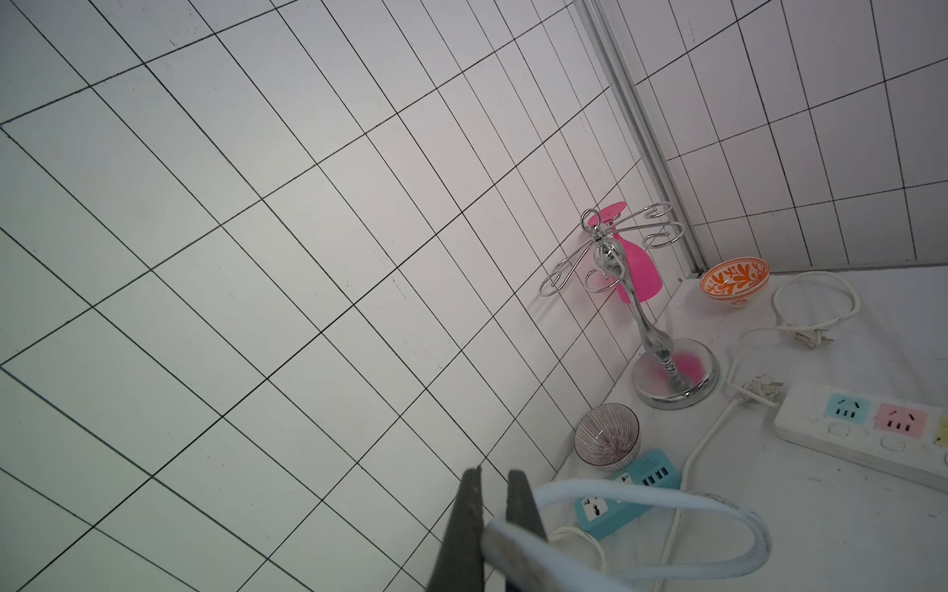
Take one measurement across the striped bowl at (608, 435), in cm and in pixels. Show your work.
Physical size ≈ 10.6 cm
Edges: (574, 437), (638, 437)
Size in pixels = 638 − 574 = 64 px
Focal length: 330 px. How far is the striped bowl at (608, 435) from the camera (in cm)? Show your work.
Distance from the camera = focal length × physical size ÷ size in pixels = 330 × 10.6 ÷ 64 = 54.7 cm
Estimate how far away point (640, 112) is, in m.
0.703
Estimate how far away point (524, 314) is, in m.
0.601
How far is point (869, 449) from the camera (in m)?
0.361
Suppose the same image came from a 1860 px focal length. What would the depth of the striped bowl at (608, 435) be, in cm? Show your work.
Distance from the camera = focal length × physical size ÷ size in pixels = 1860 × 10.6 ÷ 64 = 308.1 cm
